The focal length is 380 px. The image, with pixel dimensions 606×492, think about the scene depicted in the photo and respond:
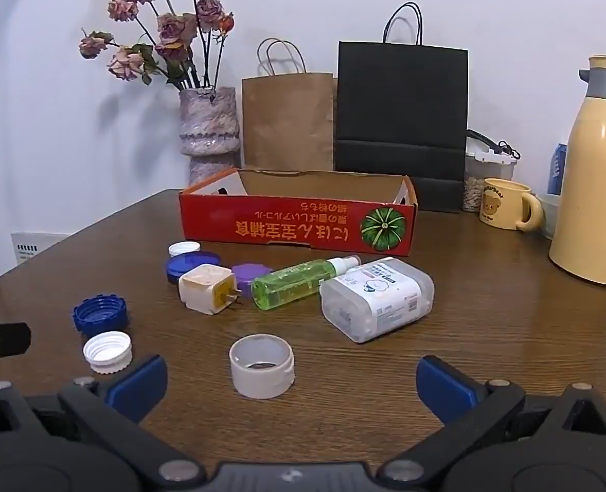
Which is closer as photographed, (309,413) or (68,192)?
(309,413)

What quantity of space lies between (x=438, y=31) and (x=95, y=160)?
0.952 meters

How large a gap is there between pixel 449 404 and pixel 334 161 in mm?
699

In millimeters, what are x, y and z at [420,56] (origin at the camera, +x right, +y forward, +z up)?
(223, 639, 361)

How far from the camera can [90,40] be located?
67.3 centimetres

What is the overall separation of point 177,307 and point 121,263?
0.167m

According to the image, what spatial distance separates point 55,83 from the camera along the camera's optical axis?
0.906 metres

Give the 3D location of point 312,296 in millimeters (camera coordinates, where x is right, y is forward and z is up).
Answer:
(9, 385, -51)

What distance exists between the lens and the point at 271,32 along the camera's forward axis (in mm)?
773

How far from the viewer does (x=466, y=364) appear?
0.279m

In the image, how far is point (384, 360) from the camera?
0.287 m

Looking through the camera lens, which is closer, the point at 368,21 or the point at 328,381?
the point at 328,381

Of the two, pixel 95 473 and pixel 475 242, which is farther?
pixel 475 242

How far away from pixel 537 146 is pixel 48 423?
3.084 feet

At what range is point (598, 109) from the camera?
1.251ft

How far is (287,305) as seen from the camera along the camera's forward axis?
0.368 metres

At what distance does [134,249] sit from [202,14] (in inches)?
17.60

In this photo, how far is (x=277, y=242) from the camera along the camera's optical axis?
1.718ft

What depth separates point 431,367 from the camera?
0.383ft

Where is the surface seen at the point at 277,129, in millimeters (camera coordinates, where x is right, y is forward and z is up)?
(-54, 790, 248)

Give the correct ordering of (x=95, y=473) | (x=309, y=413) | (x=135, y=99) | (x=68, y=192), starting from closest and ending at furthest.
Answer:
(x=95, y=473) < (x=309, y=413) < (x=135, y=99) < (x=68, y=192)

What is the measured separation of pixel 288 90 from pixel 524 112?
0.530 metres

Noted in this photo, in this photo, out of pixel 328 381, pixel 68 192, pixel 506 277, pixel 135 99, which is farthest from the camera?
pixel 68 192
